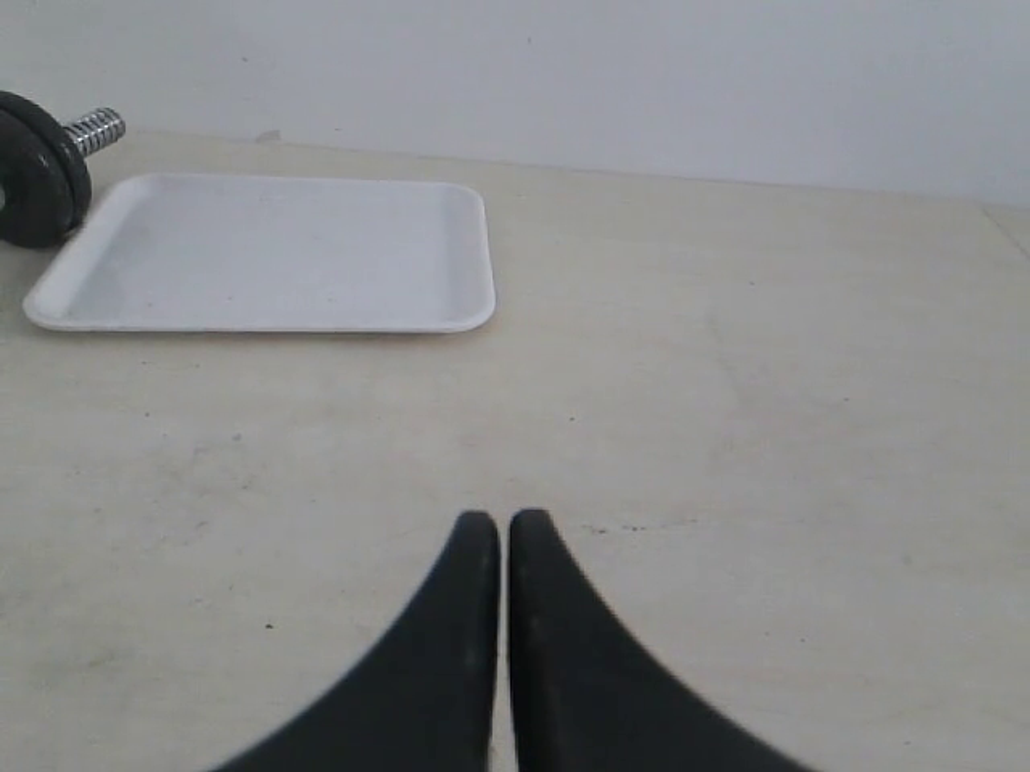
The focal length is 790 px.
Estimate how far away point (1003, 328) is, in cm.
51.1
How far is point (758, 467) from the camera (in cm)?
38.8
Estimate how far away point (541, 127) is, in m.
0.659
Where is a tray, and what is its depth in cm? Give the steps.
Position in the image: (266, 251)
Opposite edges: (58, 253), (490, 253)
Apparent size = 490 − 58 = 432 px
Actual size ≈ 26.5 cm
Depth = focal length × actual size / apparent size = 790 × 26.5 / 432 = 48.5 cm
